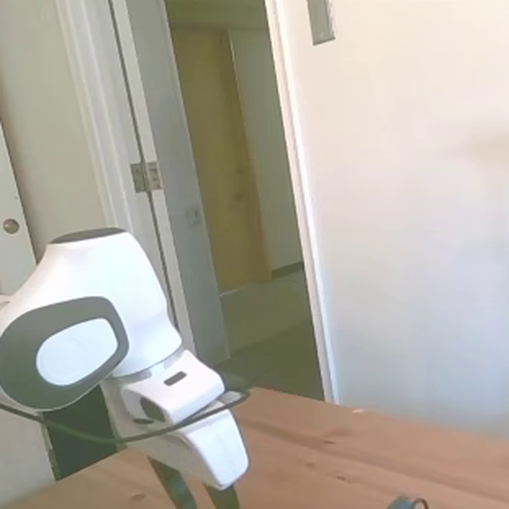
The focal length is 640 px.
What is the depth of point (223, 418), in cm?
60.2
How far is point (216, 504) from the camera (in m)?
0.650
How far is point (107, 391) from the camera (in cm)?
61.7
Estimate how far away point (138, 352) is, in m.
0.594
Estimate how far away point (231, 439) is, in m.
0.605
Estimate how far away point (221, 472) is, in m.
0.597
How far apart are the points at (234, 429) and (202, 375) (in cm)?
6.0
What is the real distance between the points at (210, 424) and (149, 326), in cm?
10.7
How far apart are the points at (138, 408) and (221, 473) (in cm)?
10.0
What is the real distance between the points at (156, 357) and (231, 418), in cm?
9.1
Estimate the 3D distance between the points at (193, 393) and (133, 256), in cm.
13.7
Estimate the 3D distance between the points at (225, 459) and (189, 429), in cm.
4.6
